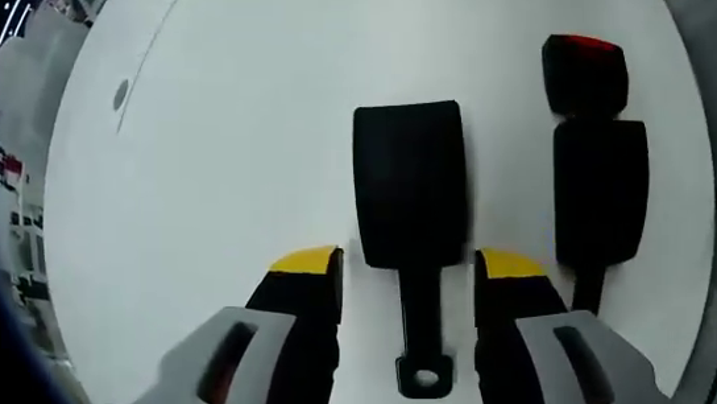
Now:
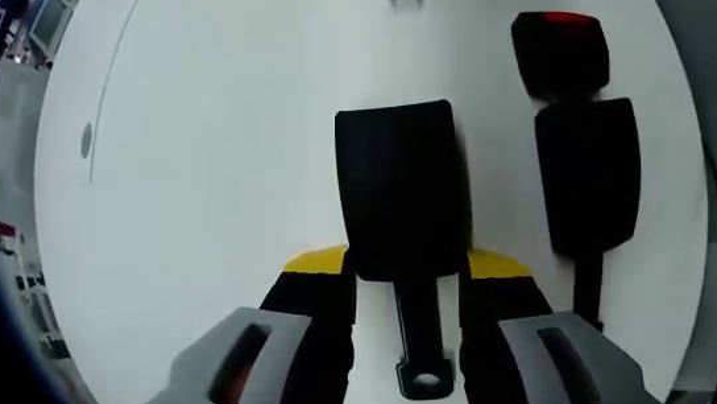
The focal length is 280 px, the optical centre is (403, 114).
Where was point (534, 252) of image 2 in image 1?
[539, 261]
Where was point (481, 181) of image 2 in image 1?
[498, 185]
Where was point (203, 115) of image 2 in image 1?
[241, 90]
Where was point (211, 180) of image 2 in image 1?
[239, 151]
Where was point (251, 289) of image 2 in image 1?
[258, 261]
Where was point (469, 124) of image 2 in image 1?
[493, 131]
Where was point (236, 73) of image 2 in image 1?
[279, 56]
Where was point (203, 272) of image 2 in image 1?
[213, 238]
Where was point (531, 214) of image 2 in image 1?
[541, 223]
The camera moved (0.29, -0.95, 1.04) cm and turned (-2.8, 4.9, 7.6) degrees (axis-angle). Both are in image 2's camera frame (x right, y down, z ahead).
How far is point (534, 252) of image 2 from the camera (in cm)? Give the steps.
In image 1: (539, 261)
Lens distortion: too large to triangulate
Depth by eye ≈ 12.3 cm
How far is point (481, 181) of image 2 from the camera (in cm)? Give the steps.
In image 1: (498, 185)
Lens distortion: small
With the camera's turn undone = (498, 185) rotated by (2.8, -4.9, -7.6) degrees = (479, 158)
Shift in y = 158 - 181 = -23 px
Pixels from centre = 158 - 114 = 44 px
Depth = (focal length · move down - pixels from centre · move ahead) / shift = (280 · (-0.95) - 44 · 1.04) / (-23) = (-266 - 45.76) / (-23) = -311.76 / (-23) = 13.6 cm
